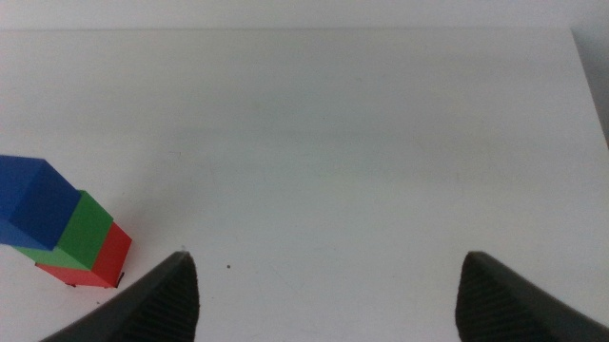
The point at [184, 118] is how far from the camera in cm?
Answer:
53.1
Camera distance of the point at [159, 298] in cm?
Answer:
9.3
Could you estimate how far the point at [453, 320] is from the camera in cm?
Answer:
37.4
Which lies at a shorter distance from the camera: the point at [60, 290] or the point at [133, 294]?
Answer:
point at [133, 294]
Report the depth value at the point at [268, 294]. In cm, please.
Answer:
39.8
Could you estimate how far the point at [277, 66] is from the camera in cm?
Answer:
57.1
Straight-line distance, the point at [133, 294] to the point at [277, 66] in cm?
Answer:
50.7
